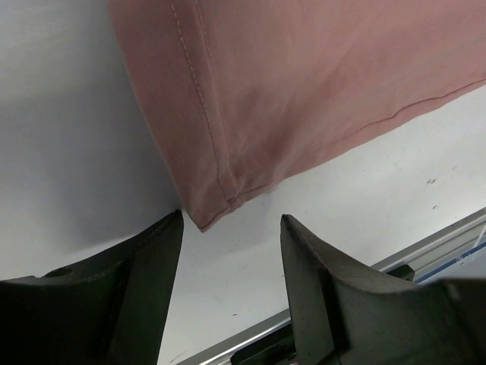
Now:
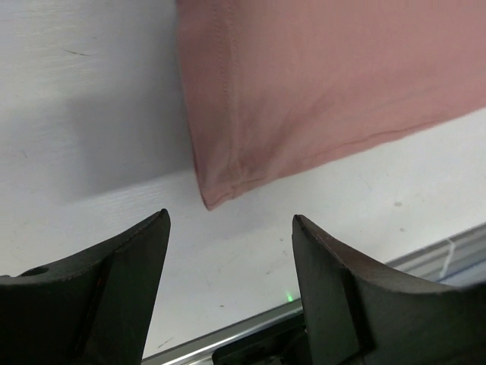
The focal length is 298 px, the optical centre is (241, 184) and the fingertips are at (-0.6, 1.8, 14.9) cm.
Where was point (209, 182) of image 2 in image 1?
[196, 204]
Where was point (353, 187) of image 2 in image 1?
[380, 171]
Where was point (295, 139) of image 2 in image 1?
[304, 129]
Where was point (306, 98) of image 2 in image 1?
[315, 74]
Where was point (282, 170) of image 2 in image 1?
[290, 169]
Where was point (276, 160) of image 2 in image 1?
[283, 160]
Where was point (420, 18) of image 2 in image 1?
out of view
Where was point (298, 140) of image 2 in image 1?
[310, 130]
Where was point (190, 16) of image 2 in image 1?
out of view
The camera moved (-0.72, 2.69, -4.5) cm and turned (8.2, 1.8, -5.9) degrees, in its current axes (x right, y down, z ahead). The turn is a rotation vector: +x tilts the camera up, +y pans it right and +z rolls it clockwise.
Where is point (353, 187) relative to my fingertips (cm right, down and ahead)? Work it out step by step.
Match in image 1: (380, 171)
Lens distortion: small
Corrected for the turn = (380, 171) rotated by (-8.2, -1.8, 5.9) degrees = (368, 227)
Parallax in y = 227 − 187 = 40 px
Pixels from centre = 227 − 184 = 43 px
Depth = (focal length × move down − pixels from centre × move ahead) ÷ parallax = (298 × 2.69 − 43 × (-4.5)) ÷ 40 = (801.62 − (-193.5)) ÷ 40 = 995.12 ÷ 40 = 24.9 cm
Right of the camera = (x − centre x) × depth ÷ focal length = (353 − 241) × 24.9 ÷ 298 = 9.4 cm
Down from the camera = (y − centre y) × depth ÷ focal length = (187 − 184) × 24.9 ÷ 298 = 0.3 cm
Offset = (right, down, depth) − fingertips = (9.4, 0.3, 24.9) − (-0.6, 1.8, 14.9) = (10.0, -1.5, 10.0) cm
Between the fingers? no
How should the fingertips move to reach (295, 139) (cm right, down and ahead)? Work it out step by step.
Match in image 1: (304, 129)
Lens distortion: small
Corrected for the turn = (304, 129) rotated by (-8.2, -1.8, 5.9) degrees = (296, 179)
Parallax in y = 179 − 139 = 40 px
Pixels from centre = 179 − 184 = -5 px
Depth = (focal length × move down − pixels from centre × move ahead) ÷ parallax = (298 × 2.69 − (-5) × (-4.5)) ÷ 40 = (801.62 − 22.5) ÷ 40 = 779.12 ÷ 40 = 19.5 cm
Right of the camera = (x − centre x) × depth ÷ focal length = (295 − 241) × 19.5 ÷ 298 = 3.5 cm
Down from the camera = (y − centre y) × depth ÷ focal length = (139 − 184) × 19.5 ÷ 298 = -2.9 cm
Offset = (right, down, depth) − fingertips = (3.5, -2.9, 19.5) − (-0.6, 1.8, 14.9) = (4.1, -4.7, 4.6) cm
Between the fingers? no
